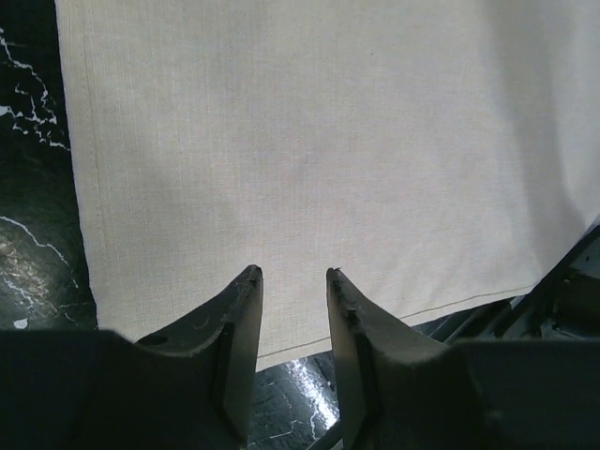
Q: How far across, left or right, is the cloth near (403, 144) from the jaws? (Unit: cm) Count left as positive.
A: -7.3
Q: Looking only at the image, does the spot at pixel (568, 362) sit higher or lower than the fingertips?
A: lower
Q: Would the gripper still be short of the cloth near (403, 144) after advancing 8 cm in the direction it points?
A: yep
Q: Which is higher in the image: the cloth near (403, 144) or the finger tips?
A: the cloth near (403, 144)
